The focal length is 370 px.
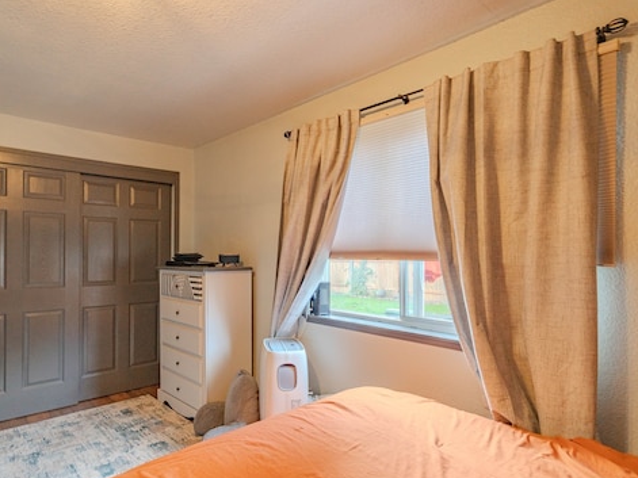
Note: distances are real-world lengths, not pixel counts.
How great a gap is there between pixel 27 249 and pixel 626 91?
388 cm

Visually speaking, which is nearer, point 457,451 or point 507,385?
point 457,451

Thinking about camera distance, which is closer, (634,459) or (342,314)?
(634,459)

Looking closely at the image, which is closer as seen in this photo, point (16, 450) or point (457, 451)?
point (457, 451)

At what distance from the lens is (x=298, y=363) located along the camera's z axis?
2365 millimetres

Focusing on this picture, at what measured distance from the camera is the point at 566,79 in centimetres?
163

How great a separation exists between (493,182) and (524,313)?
1.93 feet

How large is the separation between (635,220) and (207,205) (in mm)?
3177

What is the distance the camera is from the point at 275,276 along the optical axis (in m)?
2.93

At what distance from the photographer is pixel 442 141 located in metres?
1.93

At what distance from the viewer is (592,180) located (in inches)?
61.1

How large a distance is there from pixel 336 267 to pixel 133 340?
2.20 metres

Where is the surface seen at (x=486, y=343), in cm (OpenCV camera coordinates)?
(71, 45, 167)

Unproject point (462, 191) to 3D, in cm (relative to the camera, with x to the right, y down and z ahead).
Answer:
(65, -21, 180)

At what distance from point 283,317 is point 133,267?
1.77 m

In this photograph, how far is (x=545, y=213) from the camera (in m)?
1.63

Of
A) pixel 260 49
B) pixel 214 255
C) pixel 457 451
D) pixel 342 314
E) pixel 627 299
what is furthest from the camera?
pixel 214 255

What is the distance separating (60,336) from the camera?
2972 millimetres

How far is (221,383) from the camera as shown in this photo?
2768 millimetres

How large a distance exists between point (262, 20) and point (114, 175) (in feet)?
7.52

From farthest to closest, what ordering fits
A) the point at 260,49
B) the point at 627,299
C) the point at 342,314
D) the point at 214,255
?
the point at 214,255 > the point at 342,314 > the point at 260,49 > the point at 627,299

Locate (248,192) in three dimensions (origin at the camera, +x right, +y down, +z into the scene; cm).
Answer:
(-64, -40, 322)

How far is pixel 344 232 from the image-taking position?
2491 millimetres
